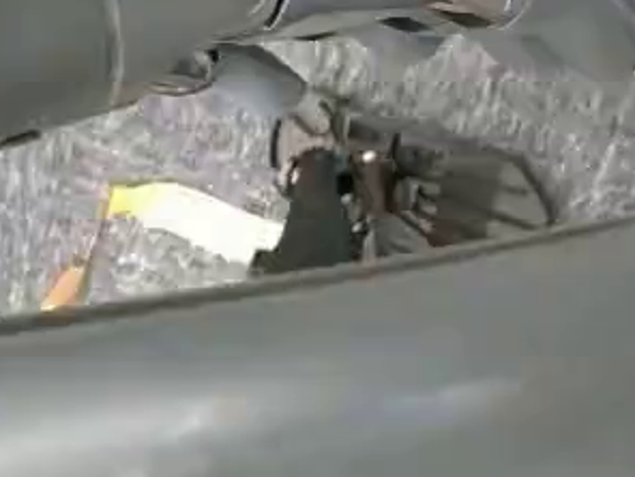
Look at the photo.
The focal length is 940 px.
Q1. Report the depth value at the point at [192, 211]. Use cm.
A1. 89.5

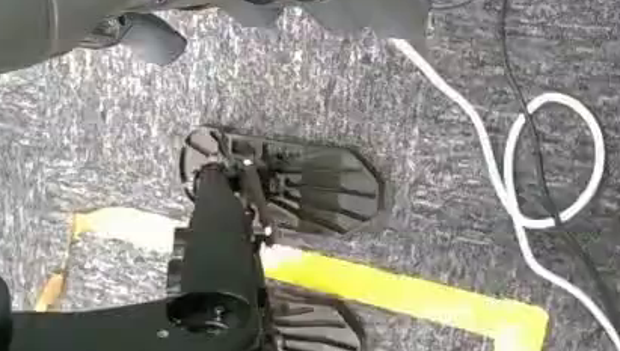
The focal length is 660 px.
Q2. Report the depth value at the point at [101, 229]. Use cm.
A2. 88.6

